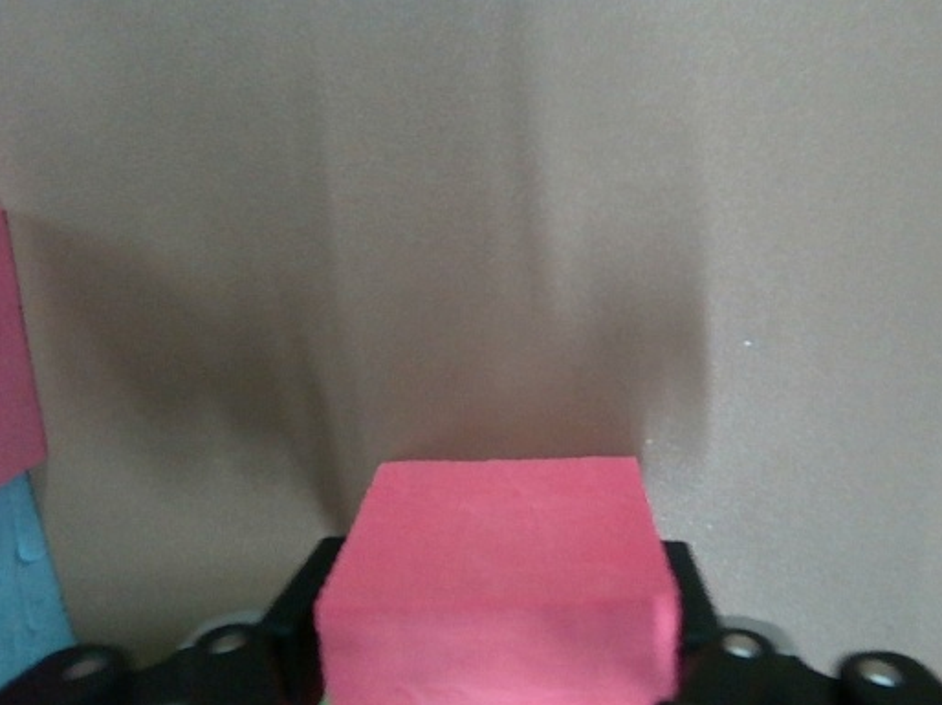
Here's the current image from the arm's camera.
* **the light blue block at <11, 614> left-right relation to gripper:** left
